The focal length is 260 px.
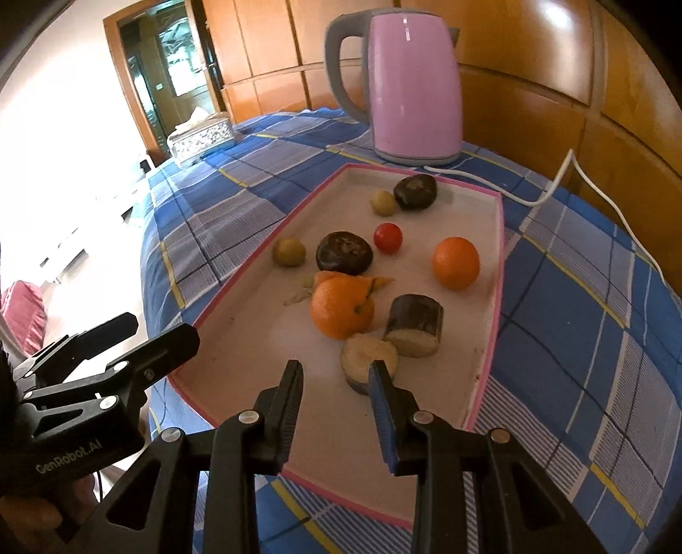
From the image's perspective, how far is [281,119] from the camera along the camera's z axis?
652 mm

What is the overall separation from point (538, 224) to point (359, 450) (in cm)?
30.5

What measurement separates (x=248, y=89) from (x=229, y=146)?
61.6 centimetres

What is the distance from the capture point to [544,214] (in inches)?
9.66

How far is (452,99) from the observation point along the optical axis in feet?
0.824

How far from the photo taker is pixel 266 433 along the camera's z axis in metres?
0.070

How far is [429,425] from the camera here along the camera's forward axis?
69 millimetres

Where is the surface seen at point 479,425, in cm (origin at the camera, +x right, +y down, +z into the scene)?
(9.2, 8.2, 13.4)

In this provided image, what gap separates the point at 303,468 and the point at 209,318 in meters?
0.127

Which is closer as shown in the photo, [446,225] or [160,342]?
[160,342]

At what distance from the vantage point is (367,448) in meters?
0.136

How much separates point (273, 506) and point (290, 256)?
194 millimetres

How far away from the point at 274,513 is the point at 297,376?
107 millimetres

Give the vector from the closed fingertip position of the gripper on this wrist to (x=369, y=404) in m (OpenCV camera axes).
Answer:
(0.020, 0.030, 0.023)

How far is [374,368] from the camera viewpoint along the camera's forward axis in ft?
0.348

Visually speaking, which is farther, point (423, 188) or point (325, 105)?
point (325, 105)

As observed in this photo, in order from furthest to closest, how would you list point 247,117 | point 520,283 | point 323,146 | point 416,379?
point 247,117 → point 323,146 → point 520,283 → point 416,379

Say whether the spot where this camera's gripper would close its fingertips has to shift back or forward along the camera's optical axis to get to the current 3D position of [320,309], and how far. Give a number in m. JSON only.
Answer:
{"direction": "forward", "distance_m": 0.033}

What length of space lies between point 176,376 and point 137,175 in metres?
2.324

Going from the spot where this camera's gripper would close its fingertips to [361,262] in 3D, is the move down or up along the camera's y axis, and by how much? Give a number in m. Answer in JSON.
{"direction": "up", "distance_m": 0.064}

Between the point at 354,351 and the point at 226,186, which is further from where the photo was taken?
the point at 226,186

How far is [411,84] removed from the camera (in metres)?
0.245

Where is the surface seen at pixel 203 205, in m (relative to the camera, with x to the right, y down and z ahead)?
(-0.209, -0.146, 0.359)

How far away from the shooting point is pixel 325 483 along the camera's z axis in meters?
0.126

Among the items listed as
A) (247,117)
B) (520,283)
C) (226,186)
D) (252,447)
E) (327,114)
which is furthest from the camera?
(247,117)

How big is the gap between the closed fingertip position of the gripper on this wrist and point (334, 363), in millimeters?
44

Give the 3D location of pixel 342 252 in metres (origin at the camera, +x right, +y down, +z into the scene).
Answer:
(0.005, -0.035, 0.203)
